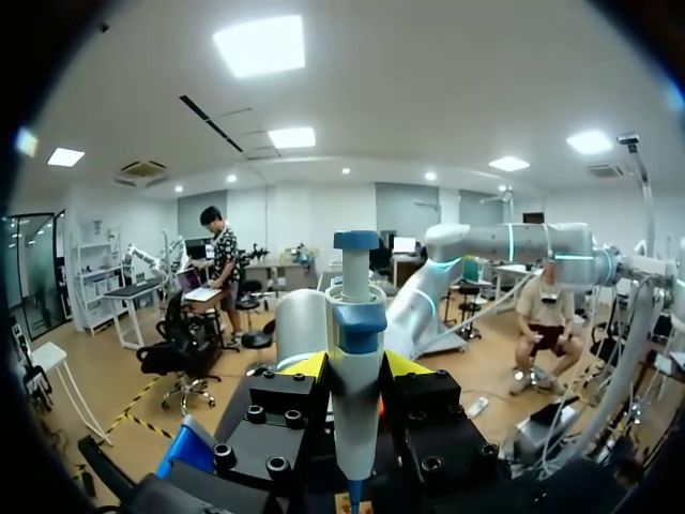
Of point (386, 235) and point (497, 140), which sits deeper in the scene?
1: point (497, 140)
2: point (386, 235)
-> 2
From this vantage point, how far off is point (303, 238)?
1: 2.05 metres
2: 3.21 metres
3: 5.05 metres
-> 3
Of the two, point (182, 288) and point (355, 152), which is closest to the camera?
1: point (182, 288)
2: point (355, 152)
-> 1
Let me know the depth of point (431, 149).
1: 2.18 metres
2: 3.17 metres
3: 6.69 metres
4: 4.60 metres
-> 2
Depth to point (226, 269), please.
1: 3.21 metres
2: 2.08 metres
-> 2
